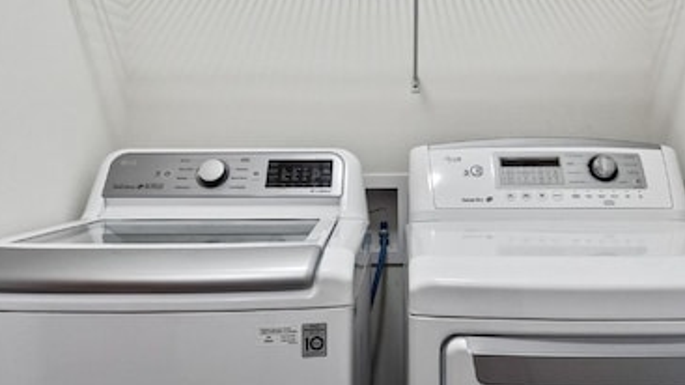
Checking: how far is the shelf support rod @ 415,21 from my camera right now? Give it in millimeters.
approx. 1638 millimeters
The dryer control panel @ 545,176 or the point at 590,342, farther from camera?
the dryer control panel @ 545,176
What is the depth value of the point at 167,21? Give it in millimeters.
approx. 1721 millimeters
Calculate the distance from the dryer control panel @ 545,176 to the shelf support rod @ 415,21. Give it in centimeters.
approx. 50.6 centimeters
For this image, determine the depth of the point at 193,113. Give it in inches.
approx. 67.7 inches
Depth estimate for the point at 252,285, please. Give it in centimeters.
approx. 97.1 centimeters
